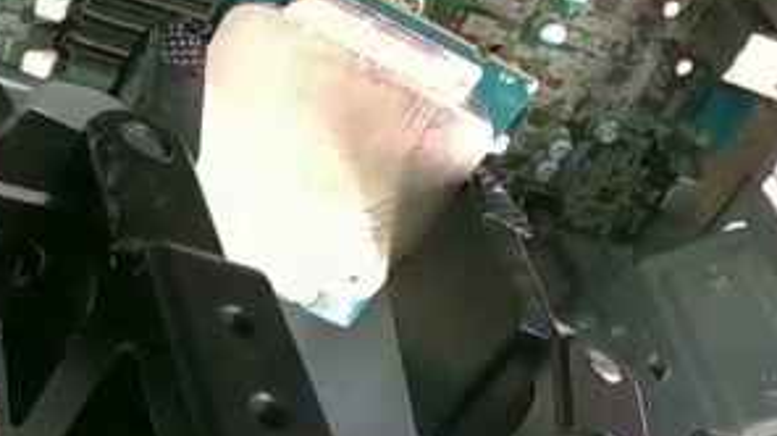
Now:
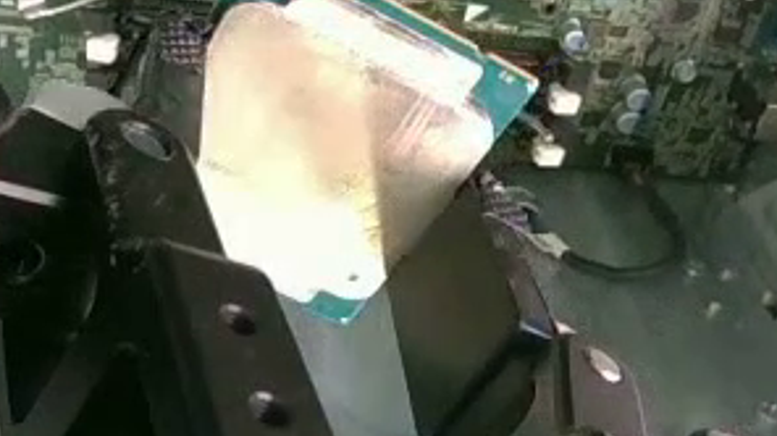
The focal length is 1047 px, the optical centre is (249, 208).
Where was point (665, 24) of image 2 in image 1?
[598, 84]
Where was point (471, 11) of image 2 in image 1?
hidden
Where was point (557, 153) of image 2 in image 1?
hidden
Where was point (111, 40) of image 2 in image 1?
out of view
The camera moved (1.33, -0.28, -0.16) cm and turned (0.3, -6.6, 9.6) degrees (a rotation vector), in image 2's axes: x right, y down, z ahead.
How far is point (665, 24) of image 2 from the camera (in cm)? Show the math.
Match in image 1: (598, 84)
Lens distortion: small
Without the rotation = (598, 84) rotated by (-0.3, 6.6, -9.6) degrees = (710, 15)
Disparity in x = 710 - 665 = 45 px
Pixels from centre = 710 - 249 = 461 px
Depth = (focal length * move right - pixels from centre * move ahead) / disparity = (1047 * 1.33 - 461 * (-0.16)) / 45 = (1392.51 - (-73.76)) / 45 = 1466.27 / 45 = 32.6 cm
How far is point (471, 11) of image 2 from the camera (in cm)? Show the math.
Match in image 1: hidden, so can't triangulate
Depth: about 32.8 cm
